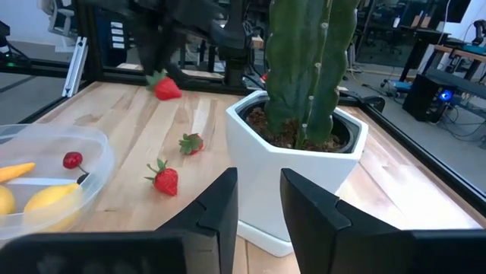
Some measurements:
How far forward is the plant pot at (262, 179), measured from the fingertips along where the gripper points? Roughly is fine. 9 cm or so.
